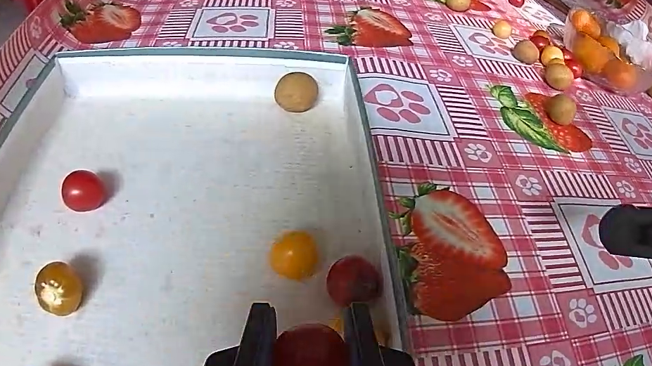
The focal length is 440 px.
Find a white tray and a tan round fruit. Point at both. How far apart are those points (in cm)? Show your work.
White tray: at (209, 169), depth ≈ 23.9 cm
Tan round fruit: at (296, 93), depth ≈ 26.7 cm
Offset across the image ≈ 6.9 cm
Depth offset = 26.7 − 23.9 = 2.8 cm
Straight-line distance = √(offset across the image² + depth offset²) = √(6.9² + 2.8²) = 7.4 cm
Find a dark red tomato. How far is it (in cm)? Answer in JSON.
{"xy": [311, 360], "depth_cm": 11.2}
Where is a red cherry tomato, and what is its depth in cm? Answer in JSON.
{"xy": [350, 280], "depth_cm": 18.1}
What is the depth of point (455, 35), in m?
0.391
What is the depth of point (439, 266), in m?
0.213
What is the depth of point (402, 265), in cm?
21.2
